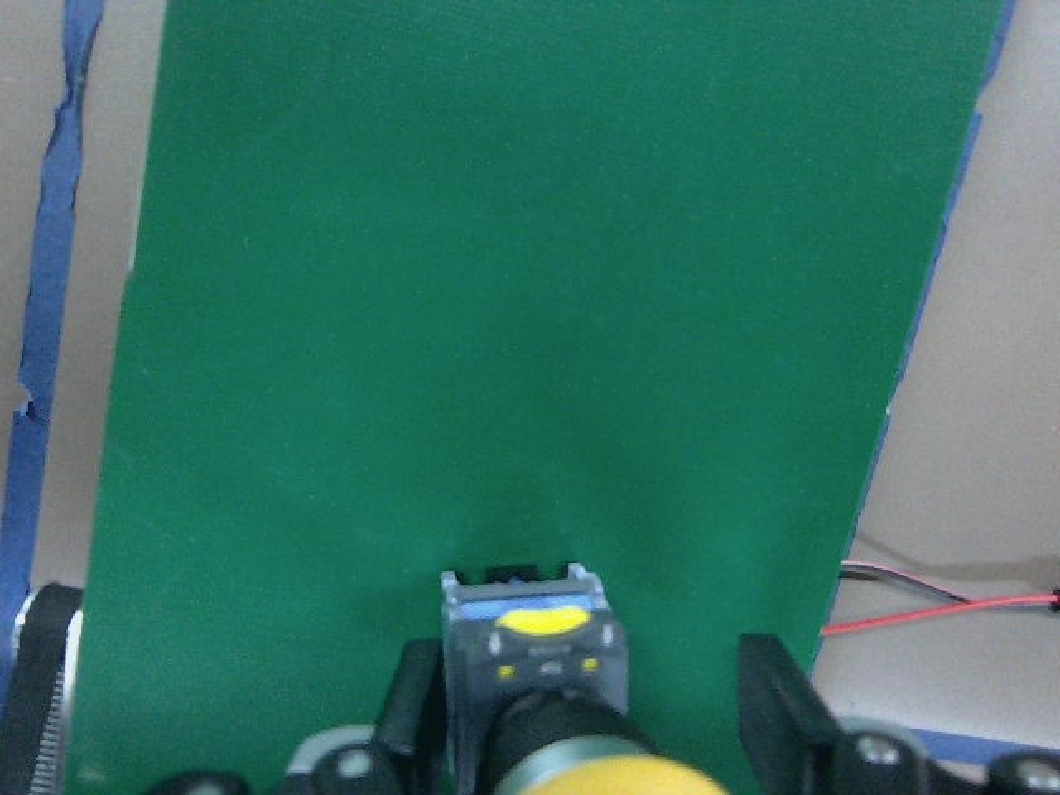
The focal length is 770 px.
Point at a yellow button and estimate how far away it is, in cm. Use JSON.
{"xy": [547, 621], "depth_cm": 13.6}
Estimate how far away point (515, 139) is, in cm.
14.2
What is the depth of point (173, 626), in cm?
15.2
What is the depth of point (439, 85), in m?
0.139
